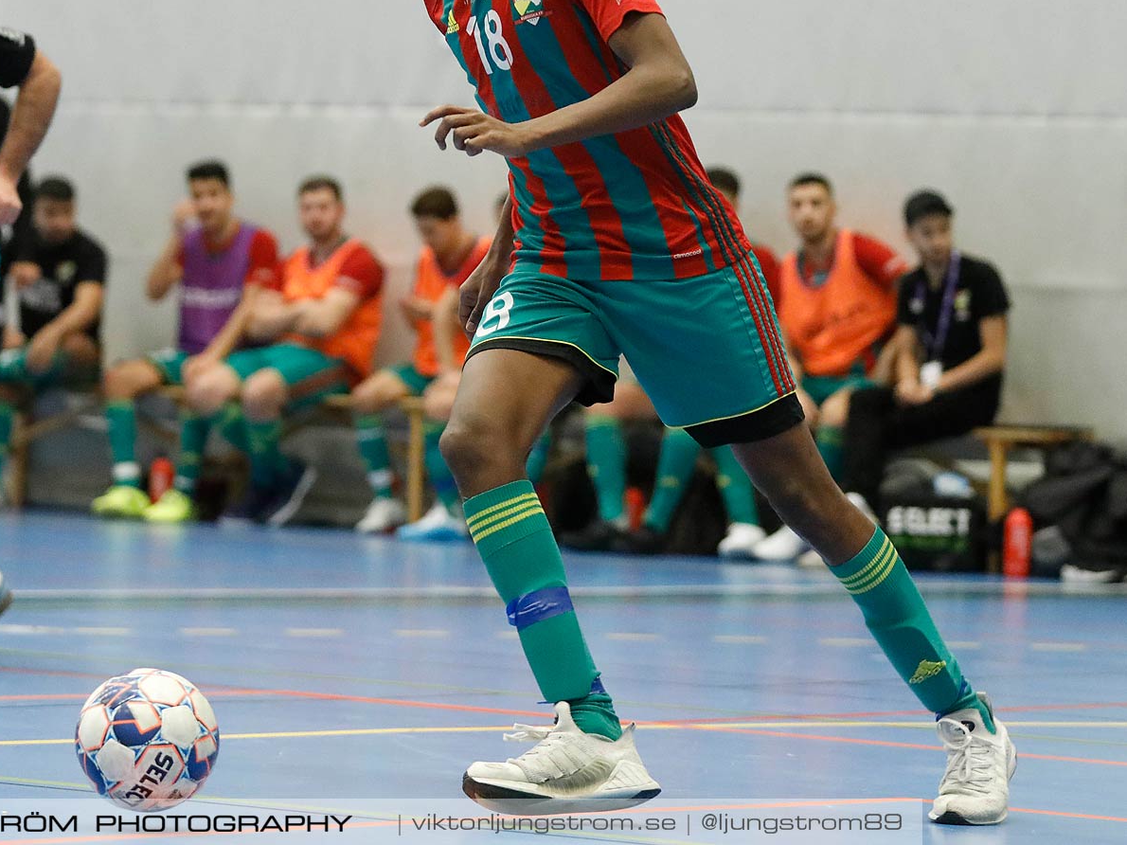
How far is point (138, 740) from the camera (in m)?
7.78
